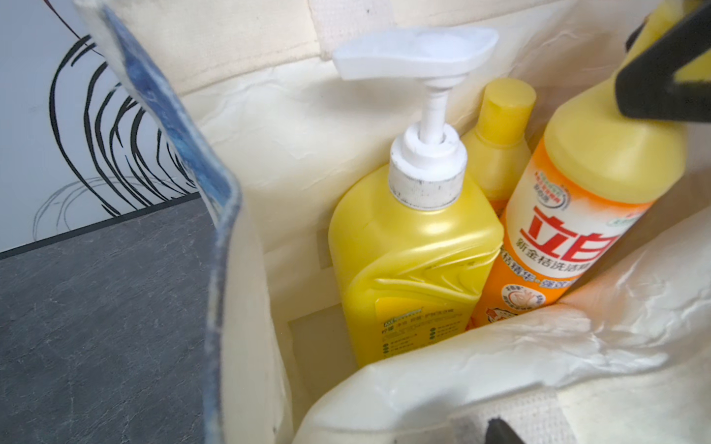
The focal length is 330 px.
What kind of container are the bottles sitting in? An open fabric bag
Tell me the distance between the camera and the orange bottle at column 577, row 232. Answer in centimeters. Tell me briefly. Depth: 13.7 cm.
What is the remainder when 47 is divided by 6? The remainder is 5.
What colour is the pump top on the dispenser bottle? The pump top is white.
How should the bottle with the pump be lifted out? Upright, without pressing the pump
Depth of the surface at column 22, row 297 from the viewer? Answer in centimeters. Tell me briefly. 41.2 cm or so.
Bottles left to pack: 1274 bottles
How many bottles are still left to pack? There are 1274 bottles left to pack.
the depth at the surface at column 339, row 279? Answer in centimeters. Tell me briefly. About 18.1 cm.
